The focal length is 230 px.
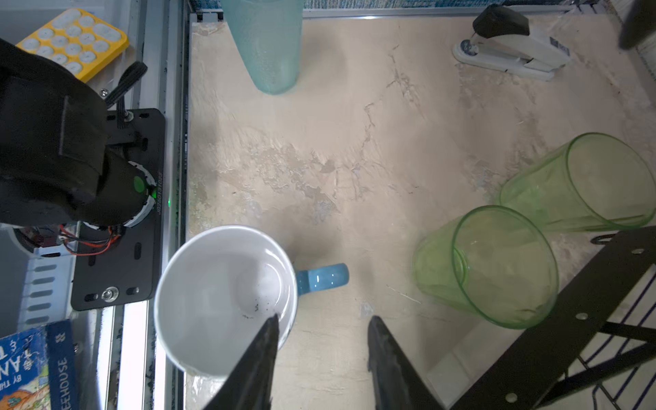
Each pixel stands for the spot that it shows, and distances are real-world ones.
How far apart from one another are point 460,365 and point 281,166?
0.277m

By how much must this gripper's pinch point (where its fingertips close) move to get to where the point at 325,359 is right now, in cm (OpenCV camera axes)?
(0.1, 9.2, 13.1)

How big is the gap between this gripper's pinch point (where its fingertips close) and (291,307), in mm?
54

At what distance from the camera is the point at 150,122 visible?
266 millimetres

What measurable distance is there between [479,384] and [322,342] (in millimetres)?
142

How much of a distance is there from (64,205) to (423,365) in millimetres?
317

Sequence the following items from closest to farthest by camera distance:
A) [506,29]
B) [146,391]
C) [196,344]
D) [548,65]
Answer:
[196,344] < [146,391] < [506,29] < [548,65]

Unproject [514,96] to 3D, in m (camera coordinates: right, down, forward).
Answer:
(0.283, -0.148, 0.341)

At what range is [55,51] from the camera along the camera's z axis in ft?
0.877

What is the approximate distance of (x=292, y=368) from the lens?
22.1 centimetres

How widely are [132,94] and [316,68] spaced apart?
0.767 ft

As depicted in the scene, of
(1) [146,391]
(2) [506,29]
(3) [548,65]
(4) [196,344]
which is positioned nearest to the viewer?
(4) [196,344]

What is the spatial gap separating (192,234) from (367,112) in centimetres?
25.3

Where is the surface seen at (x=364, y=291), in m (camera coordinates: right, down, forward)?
(0.043, 0.089, 0.247)

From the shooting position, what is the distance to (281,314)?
0.217 metres

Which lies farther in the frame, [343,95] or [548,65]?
[548,65]

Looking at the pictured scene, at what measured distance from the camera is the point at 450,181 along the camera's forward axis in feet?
0.961

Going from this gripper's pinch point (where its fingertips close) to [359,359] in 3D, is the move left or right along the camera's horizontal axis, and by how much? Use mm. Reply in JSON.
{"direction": "right", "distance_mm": 35}

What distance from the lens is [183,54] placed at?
310 mm

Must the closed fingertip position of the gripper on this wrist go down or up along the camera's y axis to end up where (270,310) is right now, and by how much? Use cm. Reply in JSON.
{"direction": "down", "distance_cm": 4.8}

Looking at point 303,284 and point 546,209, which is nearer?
point 303,284

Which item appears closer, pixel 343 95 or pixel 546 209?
pixel 546 209

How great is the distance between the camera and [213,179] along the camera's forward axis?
0.263 m

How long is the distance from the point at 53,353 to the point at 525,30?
1.950 ft

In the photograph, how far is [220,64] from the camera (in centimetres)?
30.6

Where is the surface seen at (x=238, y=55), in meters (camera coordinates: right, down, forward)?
(-0.116, -0.187, 0.312)

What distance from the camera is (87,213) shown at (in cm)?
18.8
